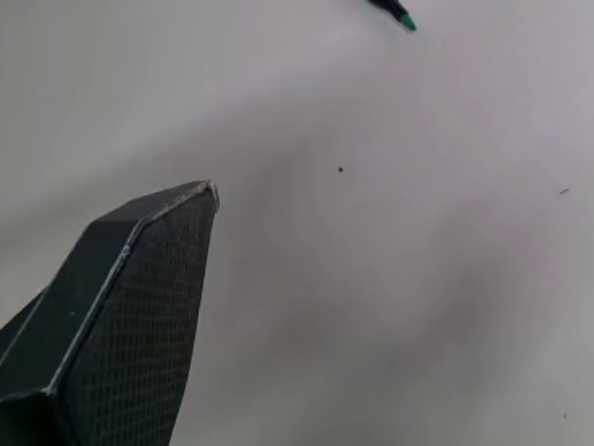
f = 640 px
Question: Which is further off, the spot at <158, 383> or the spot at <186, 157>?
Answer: spot at <186, 157>

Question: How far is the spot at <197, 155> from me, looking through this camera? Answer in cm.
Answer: 19.6

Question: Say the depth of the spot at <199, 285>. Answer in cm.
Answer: 9.8

